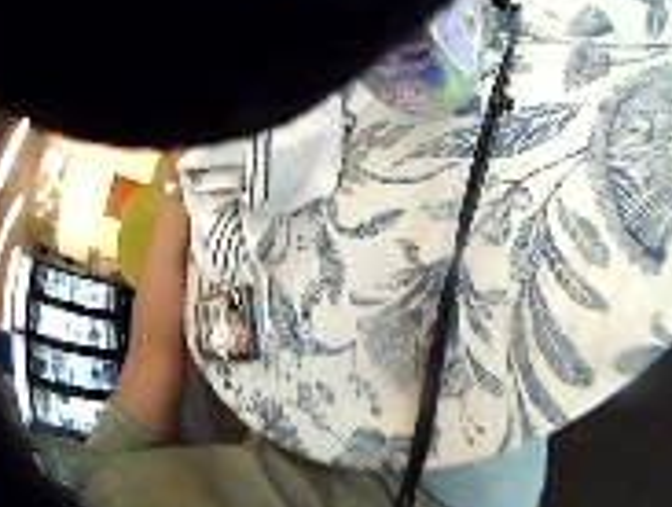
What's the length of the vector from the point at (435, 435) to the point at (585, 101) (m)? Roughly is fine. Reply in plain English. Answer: As the crow flies, the point at (435, 435) to the point at (585, 101) is 0.22 m.
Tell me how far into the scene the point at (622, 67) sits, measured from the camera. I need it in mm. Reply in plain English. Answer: The camera is separated from the point at (622, 67) by 80 mm.
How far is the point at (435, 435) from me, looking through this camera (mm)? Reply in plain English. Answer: Looking through the camera, the point at (435, 435) is about 147 mm away.
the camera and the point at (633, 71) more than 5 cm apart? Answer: yes
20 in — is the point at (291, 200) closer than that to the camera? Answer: yes
